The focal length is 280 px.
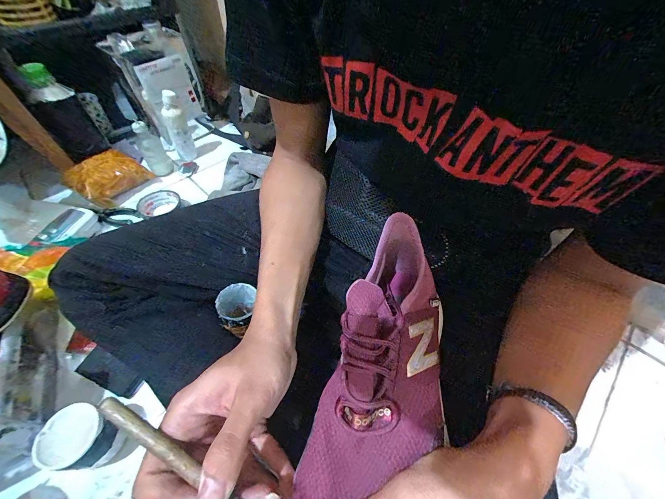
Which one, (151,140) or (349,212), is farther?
(151,140)

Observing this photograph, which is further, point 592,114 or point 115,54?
point 115,54

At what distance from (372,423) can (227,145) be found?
0.818 m

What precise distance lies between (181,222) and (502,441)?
40.7 cm

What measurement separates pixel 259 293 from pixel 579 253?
0.995 feet

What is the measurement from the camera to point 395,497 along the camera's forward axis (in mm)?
158

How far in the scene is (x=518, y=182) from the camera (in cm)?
21.1

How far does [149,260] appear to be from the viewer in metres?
0.340

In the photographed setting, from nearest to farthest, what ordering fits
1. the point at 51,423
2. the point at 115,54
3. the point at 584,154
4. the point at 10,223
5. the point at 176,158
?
the point at 584,154, the point at 51,423, the point at 10,223, the point at 115,54, the point at 176,158

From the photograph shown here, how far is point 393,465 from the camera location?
0.596 ft

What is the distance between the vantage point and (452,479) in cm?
15.5

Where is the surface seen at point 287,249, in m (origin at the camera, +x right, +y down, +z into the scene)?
(-0.047, 0.000, 0.296)

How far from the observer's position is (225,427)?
0.170 metres

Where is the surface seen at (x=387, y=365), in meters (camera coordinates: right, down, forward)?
(0.039, 0.084, 0.202)

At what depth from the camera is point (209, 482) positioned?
0.156 metres

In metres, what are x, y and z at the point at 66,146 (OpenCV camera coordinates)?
(-0.637, -0.246, 0.670)

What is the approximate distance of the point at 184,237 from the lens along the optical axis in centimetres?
36.7

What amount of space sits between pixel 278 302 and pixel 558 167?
0.237 metres

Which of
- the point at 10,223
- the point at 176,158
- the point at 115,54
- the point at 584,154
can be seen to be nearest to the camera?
the point at 584,154

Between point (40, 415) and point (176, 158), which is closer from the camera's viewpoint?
point (40, 415)

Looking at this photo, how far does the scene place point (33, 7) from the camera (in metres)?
0.612

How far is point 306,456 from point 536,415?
0.519ft

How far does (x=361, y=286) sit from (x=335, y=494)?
0.133 metres
